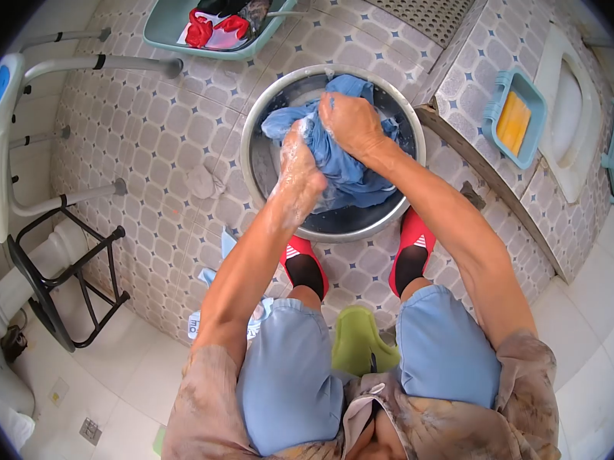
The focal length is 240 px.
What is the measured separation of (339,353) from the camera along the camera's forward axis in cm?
54.2

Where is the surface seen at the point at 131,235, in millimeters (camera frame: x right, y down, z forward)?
(-574, 10, 611)

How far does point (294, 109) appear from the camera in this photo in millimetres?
336

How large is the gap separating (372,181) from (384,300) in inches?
15.43

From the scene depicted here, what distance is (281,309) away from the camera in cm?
31.3

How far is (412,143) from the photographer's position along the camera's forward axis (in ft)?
1.246

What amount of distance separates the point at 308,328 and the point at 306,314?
0.147ft

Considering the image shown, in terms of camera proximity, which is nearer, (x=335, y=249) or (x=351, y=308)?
(x=335, y=249)

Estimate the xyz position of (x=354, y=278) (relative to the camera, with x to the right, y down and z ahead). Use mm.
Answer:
(125, 126, 602)

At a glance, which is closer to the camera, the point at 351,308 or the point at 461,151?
the point at 461,151

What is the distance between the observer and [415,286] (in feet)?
1.359

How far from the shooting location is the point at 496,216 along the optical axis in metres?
0.485

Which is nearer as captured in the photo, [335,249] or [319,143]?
[319,143]

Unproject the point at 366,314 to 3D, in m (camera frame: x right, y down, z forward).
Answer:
(0.168, 0.238, 0.622)

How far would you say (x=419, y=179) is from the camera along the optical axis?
273 mm

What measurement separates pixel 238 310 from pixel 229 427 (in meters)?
0.174

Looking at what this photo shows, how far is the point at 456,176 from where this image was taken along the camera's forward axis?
47.0 cm

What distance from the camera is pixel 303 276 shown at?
537mm

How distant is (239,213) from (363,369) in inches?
19.11

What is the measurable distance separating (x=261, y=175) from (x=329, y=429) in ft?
1.397

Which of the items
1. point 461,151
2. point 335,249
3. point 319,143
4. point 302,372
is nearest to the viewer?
point 302,372

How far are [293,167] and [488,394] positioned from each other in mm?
336

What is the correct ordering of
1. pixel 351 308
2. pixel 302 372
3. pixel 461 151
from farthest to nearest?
pixel 351 308
pixel 461 151
pixel 302 372
